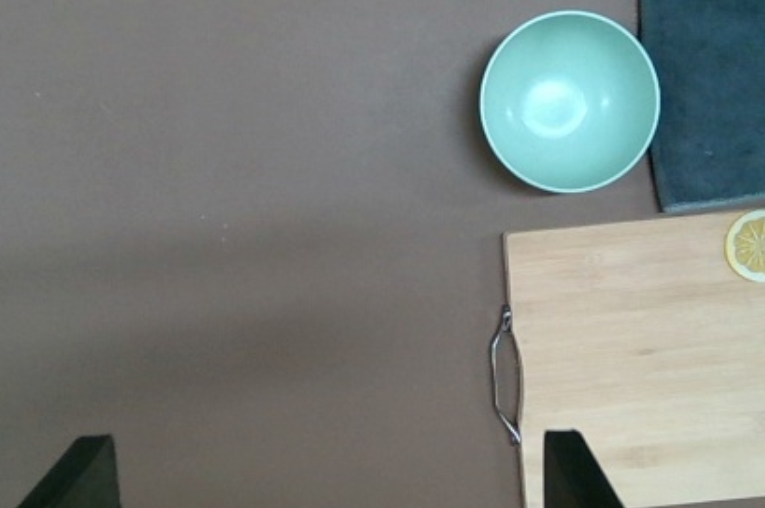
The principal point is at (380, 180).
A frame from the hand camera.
Operator: What is the 3D position of the lemon slice relative to the camera, given as x, y, z in cm with axes x right, y down, z forward?
Robot: [30.6, 5.2, 57.6]
